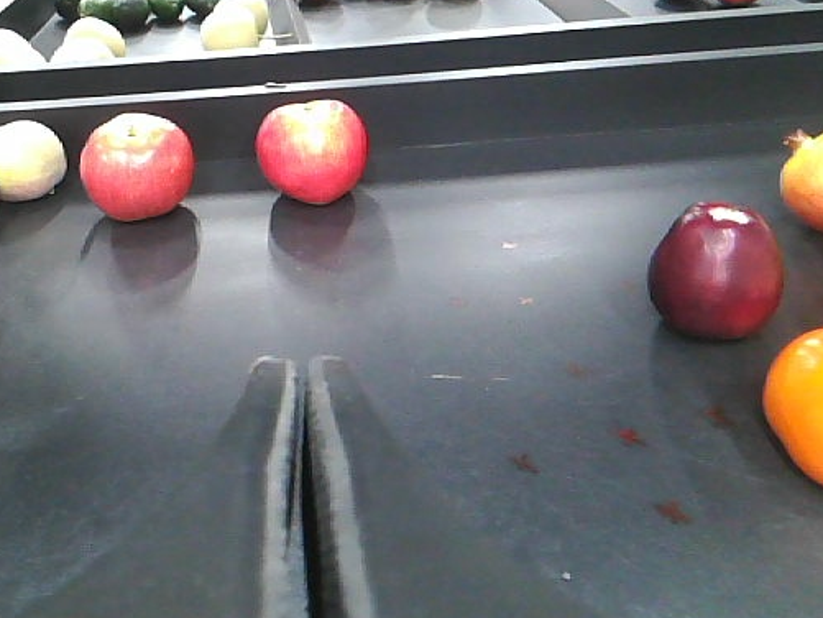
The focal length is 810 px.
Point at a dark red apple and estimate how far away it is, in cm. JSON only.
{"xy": [715, 268], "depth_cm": 49.4}
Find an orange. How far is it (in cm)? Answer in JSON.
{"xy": [805, 408], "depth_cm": 40.9}
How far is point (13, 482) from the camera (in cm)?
46.4
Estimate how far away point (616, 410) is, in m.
0.481
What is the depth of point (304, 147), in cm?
70.0
